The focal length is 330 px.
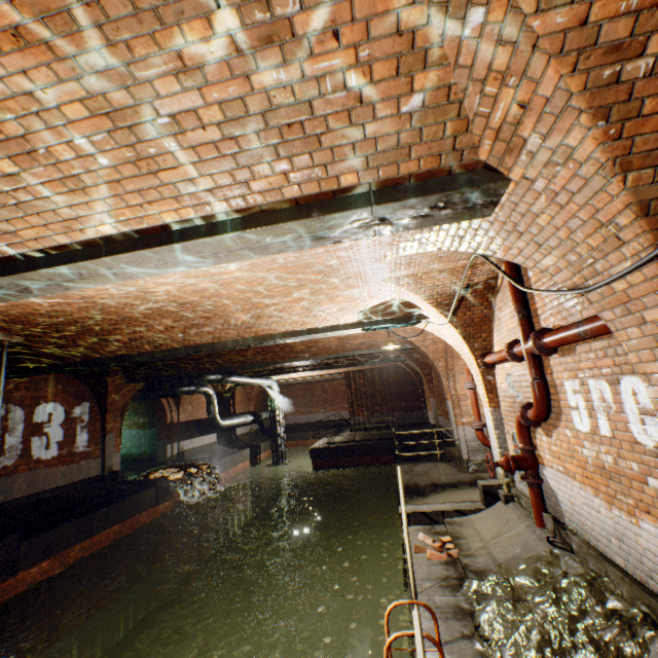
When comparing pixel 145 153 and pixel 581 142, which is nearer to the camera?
pixel 581 142

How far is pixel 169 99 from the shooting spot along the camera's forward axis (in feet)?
6.50

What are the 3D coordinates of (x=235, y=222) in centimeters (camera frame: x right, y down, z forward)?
(-82, -93, 288)

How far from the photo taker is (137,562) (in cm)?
1198

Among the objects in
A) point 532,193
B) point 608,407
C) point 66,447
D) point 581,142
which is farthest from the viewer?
point 66,447

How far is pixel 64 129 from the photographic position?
2104 mm

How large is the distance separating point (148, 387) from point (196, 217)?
1559cm

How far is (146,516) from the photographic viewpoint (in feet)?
41.7

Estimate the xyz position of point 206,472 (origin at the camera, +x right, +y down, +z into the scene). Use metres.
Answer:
(-6.29, 7.34, 16.84)

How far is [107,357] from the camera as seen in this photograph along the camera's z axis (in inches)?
340

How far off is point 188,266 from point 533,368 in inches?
186

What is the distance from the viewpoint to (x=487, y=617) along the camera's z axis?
148 inches

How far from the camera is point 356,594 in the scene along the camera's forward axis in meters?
13.3

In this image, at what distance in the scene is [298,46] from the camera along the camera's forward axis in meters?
1.78

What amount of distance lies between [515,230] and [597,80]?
1.38 m

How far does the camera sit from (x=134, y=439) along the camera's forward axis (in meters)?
19.0

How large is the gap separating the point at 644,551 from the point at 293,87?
16.4ft

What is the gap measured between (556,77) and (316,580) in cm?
1871

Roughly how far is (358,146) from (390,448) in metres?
18.7

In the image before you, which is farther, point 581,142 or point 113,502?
point 113,502

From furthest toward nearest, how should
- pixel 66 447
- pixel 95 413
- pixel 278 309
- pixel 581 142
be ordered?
pixel 95 413, pixel 66 447, pixel 278 309, pixel 581 142

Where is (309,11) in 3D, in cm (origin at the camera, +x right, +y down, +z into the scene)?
(-10, -159, 164)
